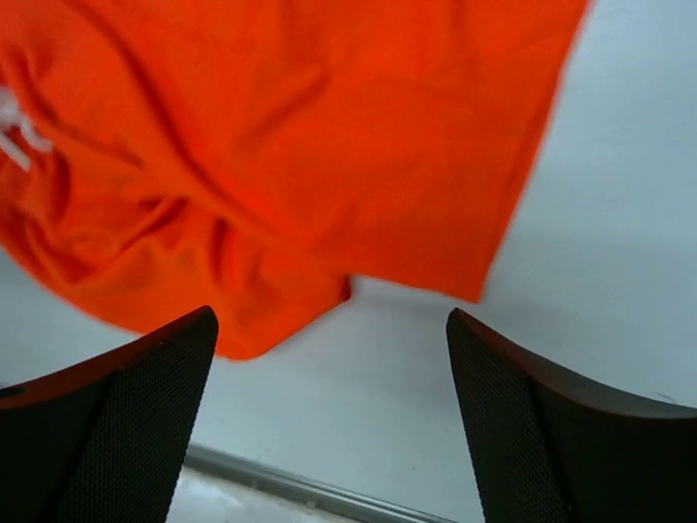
The range from the camera to pixel <269, 74> is 245 millimetres.
The depth of pixel <361, 496> is 353 millimetres.
The distance between the lens and pixel <26, 227> is 338 millimetres.
Out of pixel <527, 32> and pixel <516, 246>, closest to the camera is pixel <527, 32>.
Pixel <640, 289> is at a depth of 239 millimetres.
Measured from the camera, pixel <190, 166> is 269 millimetres away.
The distance from pixel <269, 74> to pixel <190, 166> is 76 millimetres.
The 3D distance between pixel <361, 496> and pixel <26, 227> comes to 349 millimetres.
